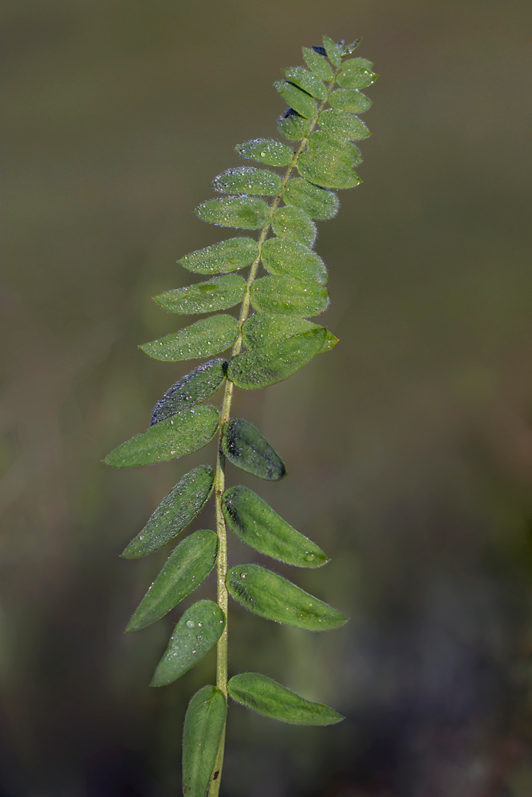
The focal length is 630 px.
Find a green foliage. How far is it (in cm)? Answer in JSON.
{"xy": [278, 701], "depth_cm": 8.2}
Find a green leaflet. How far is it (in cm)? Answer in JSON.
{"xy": [280, 599], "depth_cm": 8.0}
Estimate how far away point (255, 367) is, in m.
0.084
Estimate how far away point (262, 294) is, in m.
0.091
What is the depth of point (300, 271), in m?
0.092
